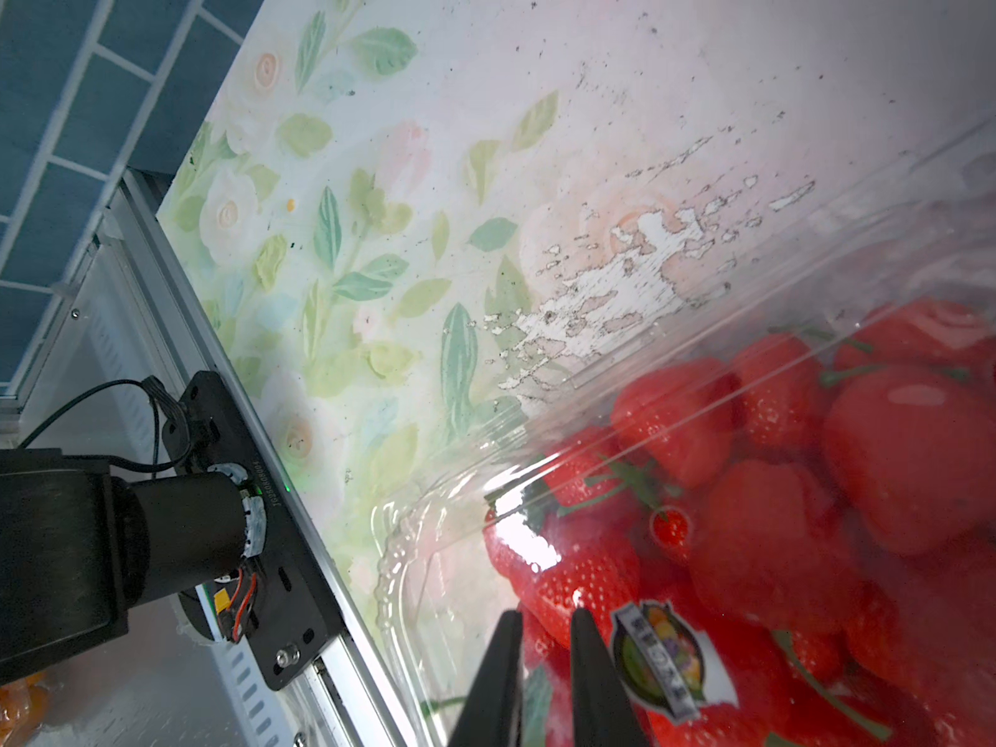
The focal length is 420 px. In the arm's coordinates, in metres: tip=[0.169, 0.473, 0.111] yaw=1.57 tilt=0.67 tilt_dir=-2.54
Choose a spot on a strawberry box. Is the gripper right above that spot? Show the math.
Strawberry box: pixel (813, 488)
Where the gripper would land: (590, 570)
Error right in the image: about 0.061 m
Error up in the image: about 0.027 m
Image right, in the arm's axes = (cos(yaw), sin(yaw)) = (cos(1.57), sin(1.57)) = (0.001, 1.000)
Image up, in the arm's axes = (-sin(yaw), cos(yaw)) = (-1.000, 0.001)
Move = error right * image right + error up * image up = 0.061 * (0.001, 1.000) + 0.027 * (-1.000, 0.001) = (-0.027, 0.061) m
Target = tip + move = (0.169, 0.473) + (-0.027, 0.061) = (0.142, 0.534) m
Length of the move = sqrt((-0.027)^2 + 0.061^2) = 0.067 m
Lined up (within 0.02 m)? 0.067 >= 0.02, so no
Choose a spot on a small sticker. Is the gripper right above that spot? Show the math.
Small sticker: pixel (668, 665)
Where the gripper would land: (590, 570)
Error right in the image: about 0.028 m
Error up in the image: about -0.005 m
Image right, in the arm's axes = (cos(yaw), sin(yaw)) = (cos(1.57), sin(1.57)) = (0.001, 1.000)
Image up, in the arm's axes = (-sin(yaw), cos(yaw)) = (-1.000, 0.001)
Move = error right * image right + error up * image up = 0.028 * (0.001, 1.000) + (-0.005) * (-1.000, 0.001) = (0.005, 0.028) m
Target = tip + move = (0.169, 0.473) + (0.005, 0.028) = (0.174, 0.501) m
Length of the move = sqrt(0.005^2 + 0.028^2) = 0.028 m
Lined up (within 0.02 m)? 0.028 >= 0.02, so no
